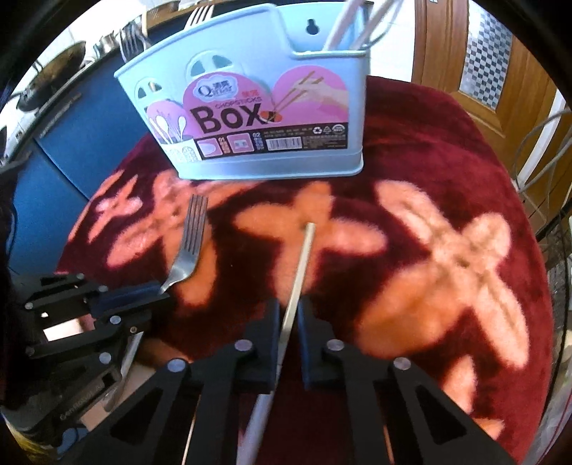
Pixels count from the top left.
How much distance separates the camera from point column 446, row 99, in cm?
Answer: approx. 23.3 centimetres
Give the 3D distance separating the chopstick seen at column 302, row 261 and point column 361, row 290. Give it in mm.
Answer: approx. 39 millimetres
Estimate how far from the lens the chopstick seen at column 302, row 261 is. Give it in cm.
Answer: approx. 13.1 centimetres
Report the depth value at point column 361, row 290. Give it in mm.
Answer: approx. 119 millimetres
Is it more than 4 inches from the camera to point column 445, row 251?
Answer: yes
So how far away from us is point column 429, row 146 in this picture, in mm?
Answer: approx. 178 millimetres
